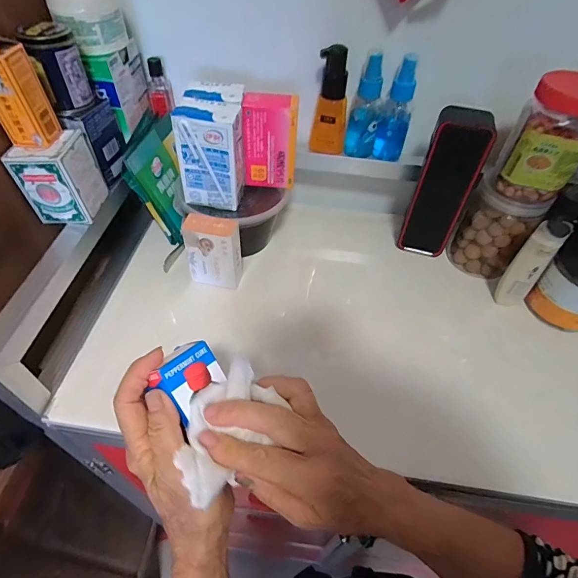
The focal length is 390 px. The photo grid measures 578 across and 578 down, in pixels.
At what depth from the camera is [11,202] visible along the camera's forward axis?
0.384 m

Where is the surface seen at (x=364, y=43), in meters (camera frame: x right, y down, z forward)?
(0.085, -0.275, 0.463)

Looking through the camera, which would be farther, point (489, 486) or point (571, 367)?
point (571, 367)

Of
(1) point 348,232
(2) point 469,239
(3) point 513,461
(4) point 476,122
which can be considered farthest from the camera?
(1) point 348,232

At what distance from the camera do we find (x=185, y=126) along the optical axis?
15.91 inches

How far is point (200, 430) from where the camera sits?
0.252 metres

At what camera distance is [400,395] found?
1.351 feet

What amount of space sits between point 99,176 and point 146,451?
319mm

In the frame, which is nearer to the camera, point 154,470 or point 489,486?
point 154,470

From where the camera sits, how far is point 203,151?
42.3 centimetres

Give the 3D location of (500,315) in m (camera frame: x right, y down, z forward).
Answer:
(0.266, 0.036, 0.487)

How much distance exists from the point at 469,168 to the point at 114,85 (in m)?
0.405

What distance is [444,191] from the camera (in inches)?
19.35

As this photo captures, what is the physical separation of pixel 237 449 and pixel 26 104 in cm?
35.0

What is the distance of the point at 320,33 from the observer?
0.483 m

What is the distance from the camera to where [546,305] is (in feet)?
1.541

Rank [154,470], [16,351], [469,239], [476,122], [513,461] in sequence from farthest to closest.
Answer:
1. [469,239]
2. [476,122]
3. [513,461]
4. [16,351]
5. [154,470]

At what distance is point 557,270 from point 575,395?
14.0 centimetres

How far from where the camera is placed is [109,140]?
446mm

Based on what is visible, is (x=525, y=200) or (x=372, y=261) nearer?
(x=525, y=200)

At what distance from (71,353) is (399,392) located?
14.26 inches

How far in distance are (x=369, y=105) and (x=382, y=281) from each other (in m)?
0.218

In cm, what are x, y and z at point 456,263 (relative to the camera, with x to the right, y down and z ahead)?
(22.8, -3.2, 53.3)
